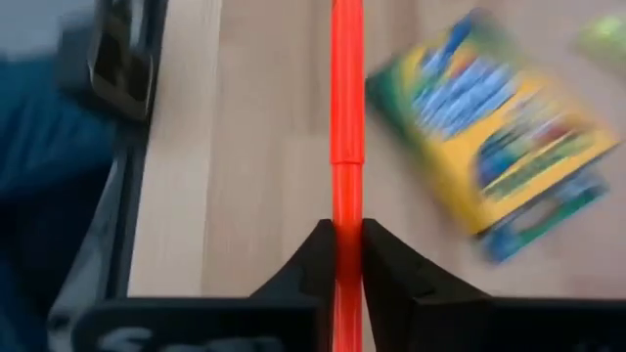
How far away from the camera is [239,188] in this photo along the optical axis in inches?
7.41

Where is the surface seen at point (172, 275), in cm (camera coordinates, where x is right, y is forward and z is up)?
(-8.0, 17.8, -5.5)

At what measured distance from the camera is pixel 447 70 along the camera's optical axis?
0.541ft

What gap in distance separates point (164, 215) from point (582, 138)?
0.724 feet

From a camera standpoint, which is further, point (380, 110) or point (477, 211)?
point (380, 110)

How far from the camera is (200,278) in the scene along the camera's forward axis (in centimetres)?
17.6

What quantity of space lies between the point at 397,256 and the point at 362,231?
0.068 feet

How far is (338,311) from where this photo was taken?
3.79 inches

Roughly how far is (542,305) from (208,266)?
16.9cm

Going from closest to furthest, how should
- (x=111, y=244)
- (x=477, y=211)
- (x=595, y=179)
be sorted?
(x=477, y=211), (x=595, y=179), (x=111, y=244)

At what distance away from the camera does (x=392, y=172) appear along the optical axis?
17.9 cm

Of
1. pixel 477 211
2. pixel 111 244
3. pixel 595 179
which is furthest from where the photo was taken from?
pixel 111 244

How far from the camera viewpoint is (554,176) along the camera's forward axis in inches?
5.47

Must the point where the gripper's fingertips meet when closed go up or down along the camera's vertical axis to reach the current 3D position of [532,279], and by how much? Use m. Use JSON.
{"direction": "down", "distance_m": 0.032}

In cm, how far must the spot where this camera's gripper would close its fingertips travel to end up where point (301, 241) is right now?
7.0

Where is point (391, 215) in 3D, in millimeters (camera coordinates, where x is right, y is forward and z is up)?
(42, 172, -21)

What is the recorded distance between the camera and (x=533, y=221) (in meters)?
0.161

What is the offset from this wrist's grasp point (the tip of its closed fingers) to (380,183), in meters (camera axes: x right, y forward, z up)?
(0.026, 0.069, 0.015)

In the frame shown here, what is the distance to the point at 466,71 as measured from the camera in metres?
0.164

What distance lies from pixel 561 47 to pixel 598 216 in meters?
0.102

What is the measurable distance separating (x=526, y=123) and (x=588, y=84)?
0.218ft

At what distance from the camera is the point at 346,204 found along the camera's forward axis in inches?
3.91

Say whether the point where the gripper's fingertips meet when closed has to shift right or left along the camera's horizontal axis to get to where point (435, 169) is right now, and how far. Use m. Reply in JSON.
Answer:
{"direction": "right", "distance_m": 0.049}

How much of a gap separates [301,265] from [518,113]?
141mm

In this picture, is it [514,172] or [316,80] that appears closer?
[514,172]

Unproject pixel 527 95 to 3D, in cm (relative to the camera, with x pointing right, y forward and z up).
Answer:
(10.6, 15.6, 4.1)

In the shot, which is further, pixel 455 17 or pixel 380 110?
pixel 455 17
